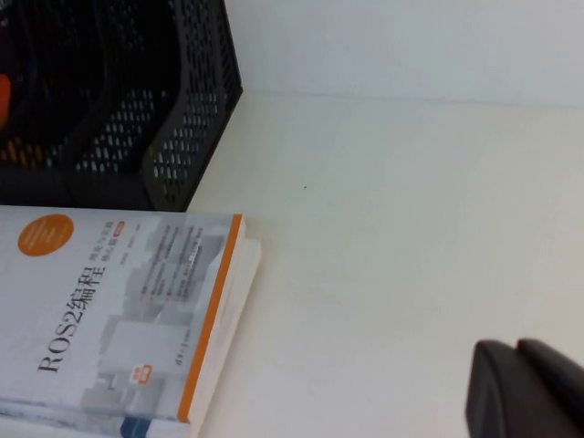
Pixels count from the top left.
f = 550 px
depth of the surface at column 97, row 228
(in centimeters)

approximately 50.2 cm

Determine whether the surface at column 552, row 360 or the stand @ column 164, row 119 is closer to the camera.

the surface at column 552, row 360

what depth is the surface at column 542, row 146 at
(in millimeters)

approximately 579 mm

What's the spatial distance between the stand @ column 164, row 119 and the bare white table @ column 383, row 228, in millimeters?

approximately 228 mm

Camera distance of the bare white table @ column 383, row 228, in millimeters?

approximately 528 mm

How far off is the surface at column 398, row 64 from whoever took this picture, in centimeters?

approximately 61.5 cm

